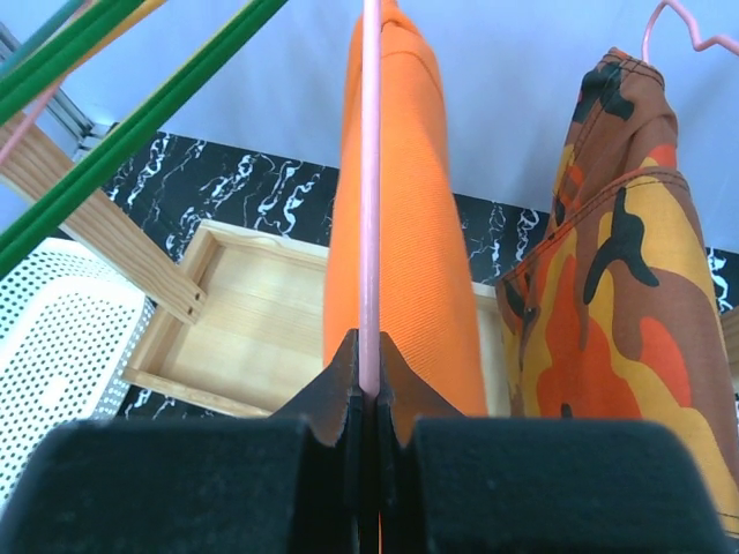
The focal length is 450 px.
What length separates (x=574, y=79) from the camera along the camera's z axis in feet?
1.505

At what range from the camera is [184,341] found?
23.94 inches

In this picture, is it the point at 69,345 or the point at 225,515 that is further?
the point at 69,345

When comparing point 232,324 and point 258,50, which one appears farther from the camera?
point 232,324

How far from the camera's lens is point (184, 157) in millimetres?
750

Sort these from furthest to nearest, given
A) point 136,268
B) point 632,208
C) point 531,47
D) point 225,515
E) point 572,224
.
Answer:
1. point 136,268
2. point 531,47
3. point 572,224
4. point 632,208
5. point 225,515

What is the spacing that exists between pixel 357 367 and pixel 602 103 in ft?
0.946

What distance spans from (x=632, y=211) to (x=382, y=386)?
0.233m

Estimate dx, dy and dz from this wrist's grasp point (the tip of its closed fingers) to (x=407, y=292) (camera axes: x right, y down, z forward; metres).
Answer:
(0.016, -0.015, 0.051)

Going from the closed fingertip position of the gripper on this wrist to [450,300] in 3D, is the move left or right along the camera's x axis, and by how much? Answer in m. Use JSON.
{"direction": "right", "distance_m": 0.037}

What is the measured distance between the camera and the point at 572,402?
29.0 centimetres

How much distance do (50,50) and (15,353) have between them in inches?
21.92

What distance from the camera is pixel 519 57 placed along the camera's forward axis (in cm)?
45.5

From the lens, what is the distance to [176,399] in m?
0.581

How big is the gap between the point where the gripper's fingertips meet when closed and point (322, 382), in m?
0.053

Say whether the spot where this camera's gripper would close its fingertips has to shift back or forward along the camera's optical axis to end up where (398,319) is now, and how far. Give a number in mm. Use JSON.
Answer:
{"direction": "forward", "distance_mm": 45}

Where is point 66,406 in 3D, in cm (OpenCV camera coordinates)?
(-40.1, 16.3, 58.2)

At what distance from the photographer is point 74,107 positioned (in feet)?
2.557

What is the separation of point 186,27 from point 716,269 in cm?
76.4

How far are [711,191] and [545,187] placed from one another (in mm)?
191

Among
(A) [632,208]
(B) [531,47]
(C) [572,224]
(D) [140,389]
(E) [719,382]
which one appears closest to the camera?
(E) [719,382]

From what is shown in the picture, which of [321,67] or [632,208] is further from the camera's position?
[321,67]

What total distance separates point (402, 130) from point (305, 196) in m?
0.476

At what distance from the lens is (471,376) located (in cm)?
20.4

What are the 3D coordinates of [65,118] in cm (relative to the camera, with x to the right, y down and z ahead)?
(-53.8, -28.5, 77.8)

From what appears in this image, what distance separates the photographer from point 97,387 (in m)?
0.506

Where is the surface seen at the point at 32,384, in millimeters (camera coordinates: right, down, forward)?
(-454, 137, 595)
